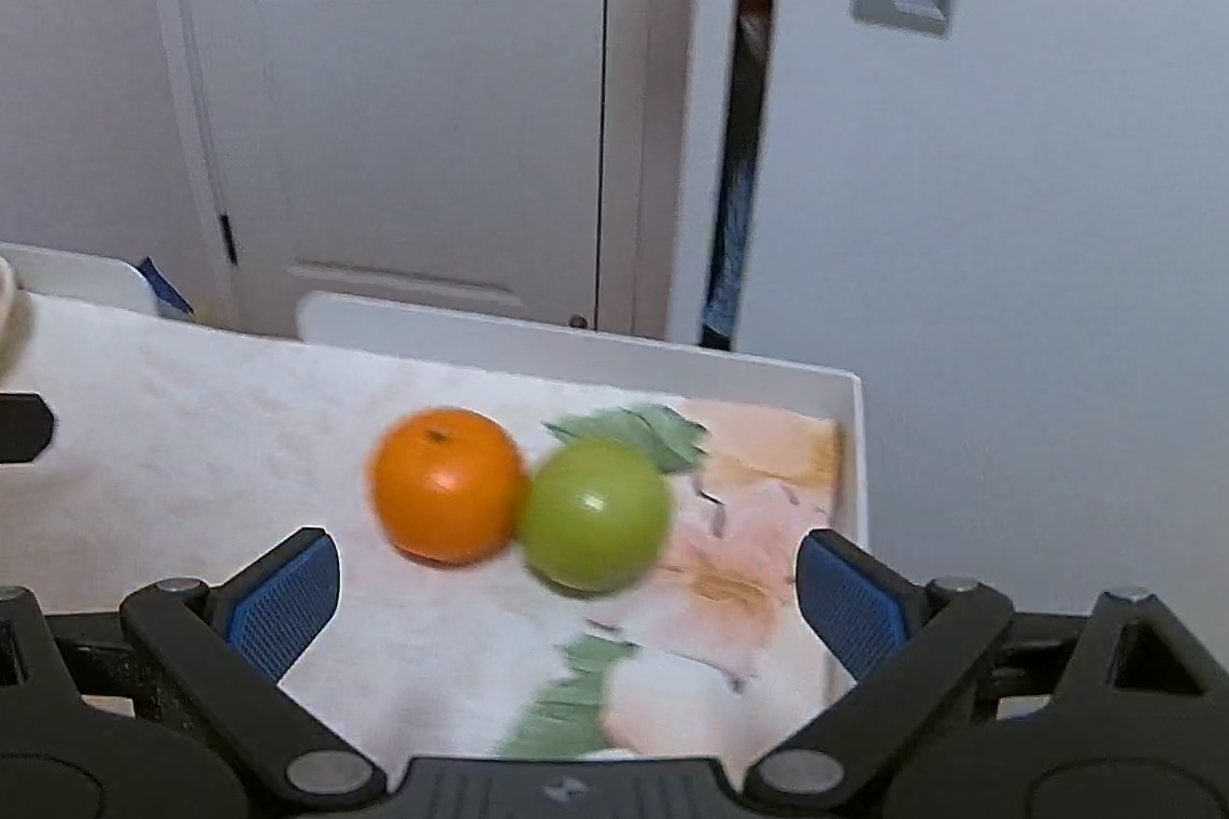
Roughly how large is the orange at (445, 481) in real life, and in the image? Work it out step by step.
True size ≈ 5.8 cm
Opposite edges: (426, 561), (464, 410)
Apparent size = sqrt((464 - 426)^2 + (561 - 410)^2) = 156 px
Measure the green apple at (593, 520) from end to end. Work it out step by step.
True size ≈ 5.6 cm
Opposite edges: (571, 590), (620, 442)
Apparent size = sqrt((620 - 571)^2 + (590 - 442)^2) = 156 px
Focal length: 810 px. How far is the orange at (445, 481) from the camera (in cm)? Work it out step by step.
Distance = focal length * true size / apparent size = 810 * 5.8 / 156 = 30.1 cm
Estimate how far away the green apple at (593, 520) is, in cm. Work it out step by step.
Distance = focal length * true size / apparent size = 810 * 5.6 / 156 = 29.1 cm
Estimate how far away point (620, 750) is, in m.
0.238
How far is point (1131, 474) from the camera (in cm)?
41.6
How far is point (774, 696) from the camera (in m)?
0.252
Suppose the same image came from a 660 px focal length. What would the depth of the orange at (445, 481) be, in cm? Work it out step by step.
Distance = focal length * true size / apparent size = 660 * 5.8 / 156 = 24.5 cm
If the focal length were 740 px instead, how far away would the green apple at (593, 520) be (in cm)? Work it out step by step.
Distance = focal length * true size / apparent size = 740 * 5.6 / 156 = 26.6 cm
